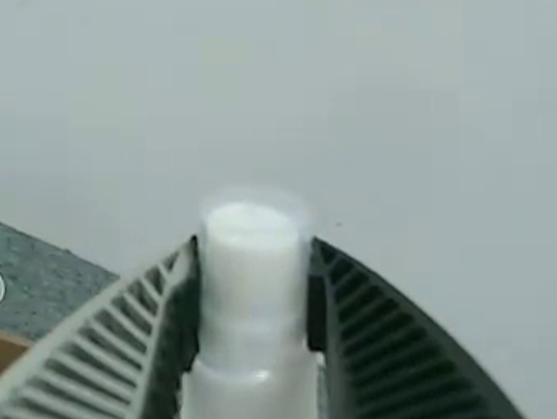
(1) Can you tell how far pixel (349, 165) is from the camera (cm)? Just the number.
Solution: 56.3
(2) Give the depth of pixel (38, 291) relative to the camera. In cm, please. Just the number.
Solution: 45.9
(3) How far does the camera sit from pixel (427, 18) (cm)? Just the number.
Solution: 49.4
(4) What's the camera's distance to pixel (271, 147) (cm)? Just the number.
Solution: 55.3
(5) From this vantage point, how far off is pixel (383, 82) (cm)? Just the number.
Solution: 52.1
(6) How far does pixel (129, 52) lie from the point of view of this shot (cm)? Just the number.
Solution: 50.7
(7) Looking at this photo, what's the depth of pixel (20, 222) (cm)? Just the number.
Solution: 48.6
